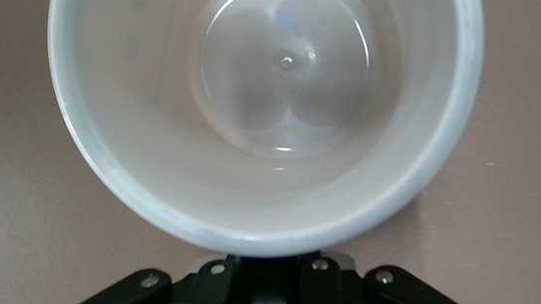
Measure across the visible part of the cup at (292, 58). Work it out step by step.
True size ≈ 12.5 cm
Endpoints: (50, 58), (481, 58)
Size in pixels = 481 − 50 = 431 px
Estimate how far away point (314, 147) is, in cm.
16.8
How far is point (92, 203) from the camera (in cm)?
18.6
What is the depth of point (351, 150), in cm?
16.5
